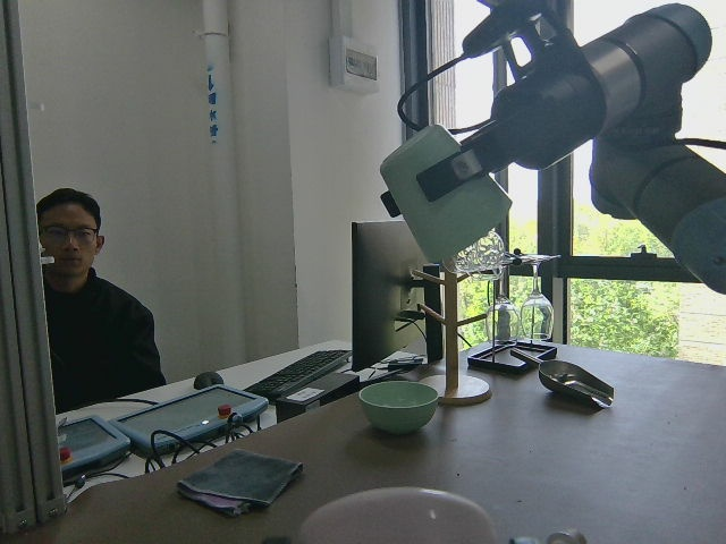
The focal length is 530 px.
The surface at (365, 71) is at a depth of 2.778 meters.
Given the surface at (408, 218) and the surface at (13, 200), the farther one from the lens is the surface at (13, 200).
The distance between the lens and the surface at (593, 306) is 2.706 meters.
